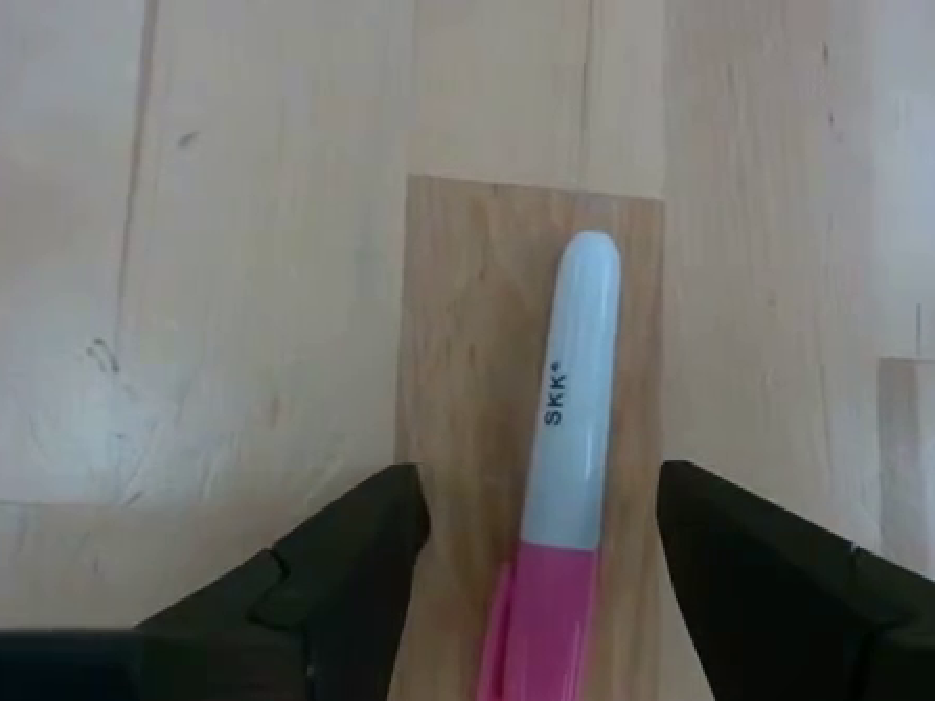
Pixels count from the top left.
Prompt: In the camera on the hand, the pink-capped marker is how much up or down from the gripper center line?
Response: 1.0 cm down

